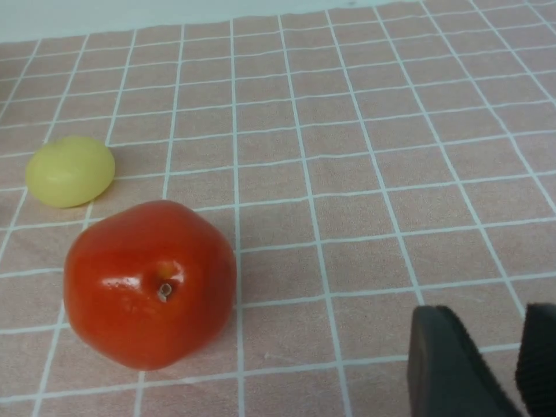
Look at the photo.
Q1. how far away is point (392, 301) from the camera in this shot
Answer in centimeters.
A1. Looks like 27.7 cm.

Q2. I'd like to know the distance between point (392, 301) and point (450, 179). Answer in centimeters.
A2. 10.9 cm or so.

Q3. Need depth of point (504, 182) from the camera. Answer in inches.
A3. Close to 13.3 in.

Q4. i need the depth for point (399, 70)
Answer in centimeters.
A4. I'd say 44.7 cm.

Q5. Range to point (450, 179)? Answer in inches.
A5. Maybe 13.5 in.

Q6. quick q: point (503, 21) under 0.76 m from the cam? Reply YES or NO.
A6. YES.

